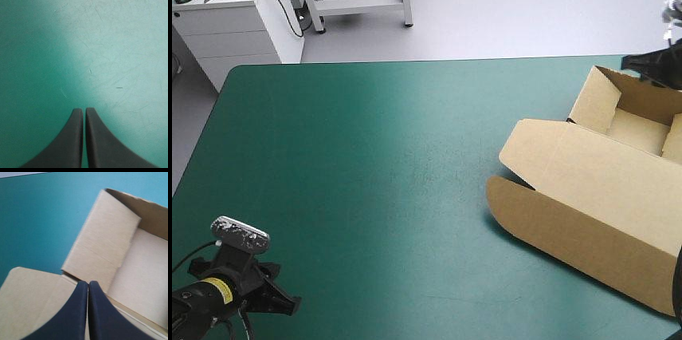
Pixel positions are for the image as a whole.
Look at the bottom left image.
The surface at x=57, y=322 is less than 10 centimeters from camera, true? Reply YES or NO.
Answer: YES
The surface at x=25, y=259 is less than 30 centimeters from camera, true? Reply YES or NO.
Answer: NO
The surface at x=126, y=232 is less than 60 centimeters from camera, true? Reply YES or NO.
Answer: YES
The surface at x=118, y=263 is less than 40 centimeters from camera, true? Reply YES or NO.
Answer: YES
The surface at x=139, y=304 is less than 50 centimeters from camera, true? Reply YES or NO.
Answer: YES
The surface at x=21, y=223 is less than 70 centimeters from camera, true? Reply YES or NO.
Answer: YES
